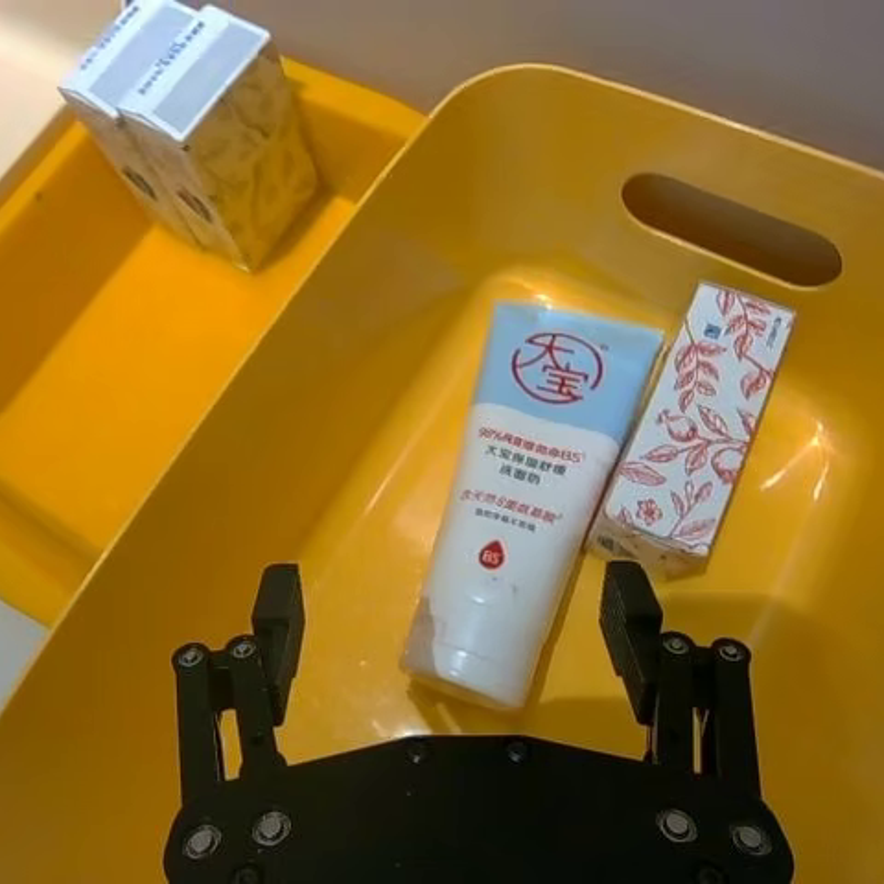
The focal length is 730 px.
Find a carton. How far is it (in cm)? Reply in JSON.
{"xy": [695, 420], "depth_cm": 24.6}
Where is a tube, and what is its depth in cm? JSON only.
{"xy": [525, 496], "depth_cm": 27.2}
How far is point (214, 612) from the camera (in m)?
0.26
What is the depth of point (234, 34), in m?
0.29
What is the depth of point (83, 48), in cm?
42.0
